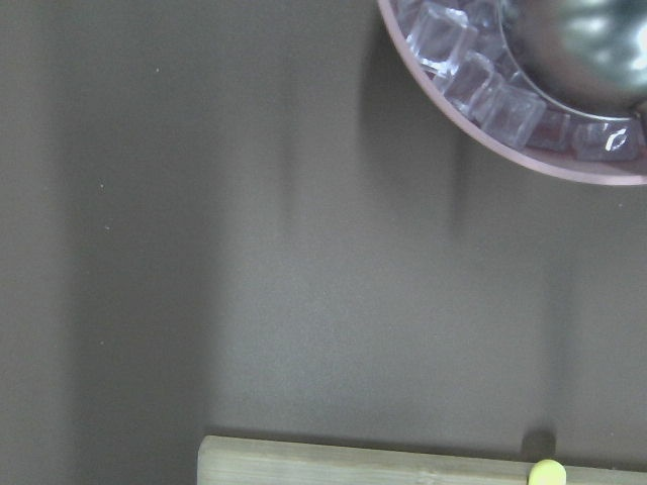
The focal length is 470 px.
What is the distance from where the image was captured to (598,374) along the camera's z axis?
297 mm

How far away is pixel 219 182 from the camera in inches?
10.90

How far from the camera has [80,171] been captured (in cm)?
27.7

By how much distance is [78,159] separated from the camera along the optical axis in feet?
0.91

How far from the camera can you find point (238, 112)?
26.9cm

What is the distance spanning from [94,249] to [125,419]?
0.12 m

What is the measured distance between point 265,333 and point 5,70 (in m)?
0.22

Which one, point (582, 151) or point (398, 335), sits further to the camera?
point (398, 335)

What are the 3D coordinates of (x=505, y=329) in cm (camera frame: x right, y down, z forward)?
(11.3, 5.6, 29.2)

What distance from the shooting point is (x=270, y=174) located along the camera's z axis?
0.28 meters

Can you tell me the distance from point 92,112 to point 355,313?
0.20 meters

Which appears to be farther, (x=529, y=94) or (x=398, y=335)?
(x=398, y=335)

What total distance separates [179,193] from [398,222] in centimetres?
13.2

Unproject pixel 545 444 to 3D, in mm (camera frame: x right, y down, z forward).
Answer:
(145, 134, 306)

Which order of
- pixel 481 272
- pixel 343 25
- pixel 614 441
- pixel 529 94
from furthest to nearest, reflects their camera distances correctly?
pixel 614 441, pixel 481 272, pixel 343 25, pixel 529 94

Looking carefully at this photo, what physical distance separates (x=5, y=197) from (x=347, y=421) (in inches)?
9.99

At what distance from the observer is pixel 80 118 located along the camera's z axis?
0.889ft

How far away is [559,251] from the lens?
0.923ft

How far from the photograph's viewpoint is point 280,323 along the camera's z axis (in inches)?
11.56

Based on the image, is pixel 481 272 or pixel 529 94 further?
pixel 481 272

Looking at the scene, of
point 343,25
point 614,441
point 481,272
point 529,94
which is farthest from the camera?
point 614,441

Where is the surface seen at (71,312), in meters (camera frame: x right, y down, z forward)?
(-0.160, 0.045, 0.294)

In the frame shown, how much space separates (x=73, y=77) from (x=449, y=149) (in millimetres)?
220
